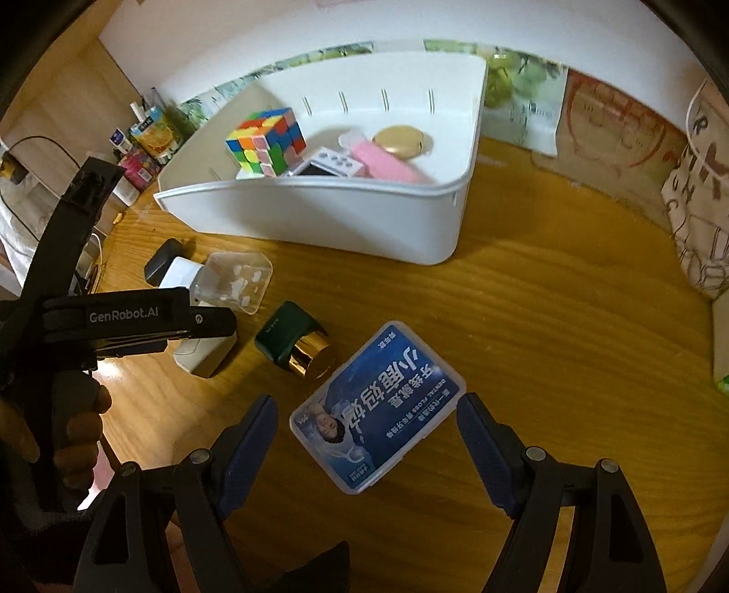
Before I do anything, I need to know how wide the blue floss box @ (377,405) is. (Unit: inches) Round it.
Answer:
around 2 inches
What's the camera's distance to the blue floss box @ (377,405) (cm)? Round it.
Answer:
around 14 centimetres
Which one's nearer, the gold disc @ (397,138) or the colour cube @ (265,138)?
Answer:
the colour cube
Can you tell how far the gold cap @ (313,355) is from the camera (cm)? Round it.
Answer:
around 16 centimetres
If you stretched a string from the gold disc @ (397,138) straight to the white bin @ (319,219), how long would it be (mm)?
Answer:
around 143 millimetres
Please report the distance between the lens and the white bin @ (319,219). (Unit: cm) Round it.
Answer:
around 18 centimetres
